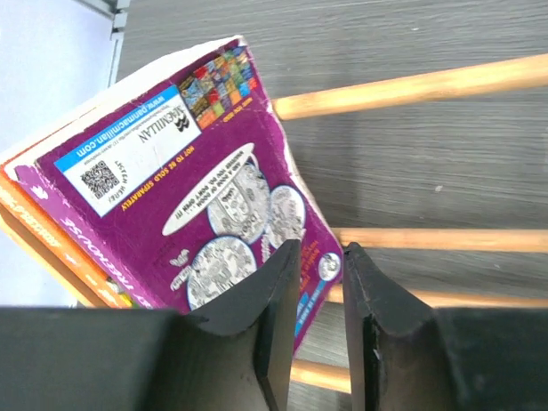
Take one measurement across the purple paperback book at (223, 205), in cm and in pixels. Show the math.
Physical span ≈ 12.3 cm
Opposite edges: (117, 281), (291, 158)
Apparent span = √((291 − 117)² + (281 − 158)²) = 213 px
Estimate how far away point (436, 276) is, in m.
0.32
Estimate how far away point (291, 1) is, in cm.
40.7
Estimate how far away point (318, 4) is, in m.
0.39
